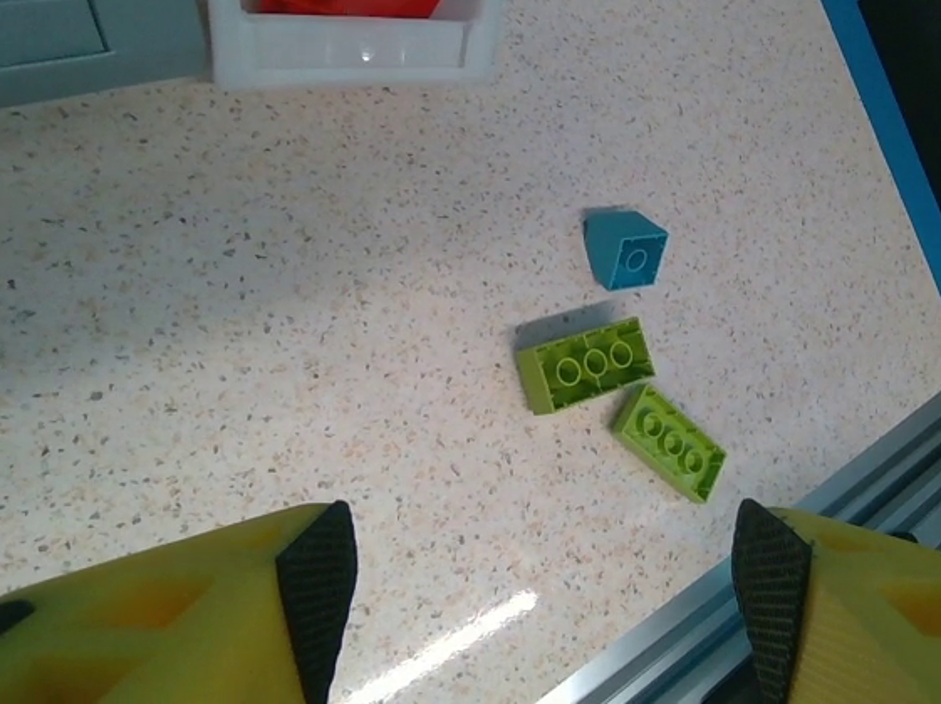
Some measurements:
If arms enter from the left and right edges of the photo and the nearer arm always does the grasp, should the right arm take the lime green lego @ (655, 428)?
Yes.

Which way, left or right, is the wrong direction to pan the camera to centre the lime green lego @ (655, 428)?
Left.

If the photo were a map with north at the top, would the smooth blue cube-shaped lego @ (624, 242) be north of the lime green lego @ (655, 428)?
Yes.

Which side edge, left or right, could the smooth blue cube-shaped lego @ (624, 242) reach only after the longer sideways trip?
Left.

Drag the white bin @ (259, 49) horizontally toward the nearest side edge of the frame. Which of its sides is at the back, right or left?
Right.

